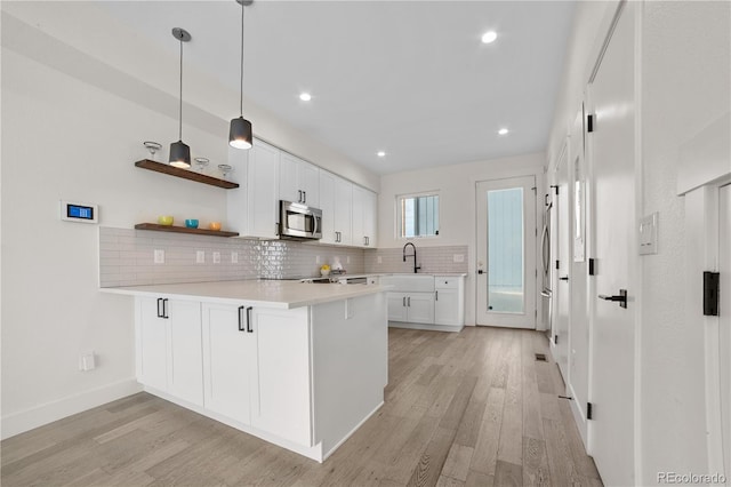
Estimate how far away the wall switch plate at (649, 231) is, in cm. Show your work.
Opposite edges: (648, 214), (648, 255)
True size ~ 13.0 cm
Size in the image = 255 - 214 = 41 px
Focal length ~ 320 px
Distance = focal length * true size / size in the image = 320 * 13.0 / 41 = 101.5 cm
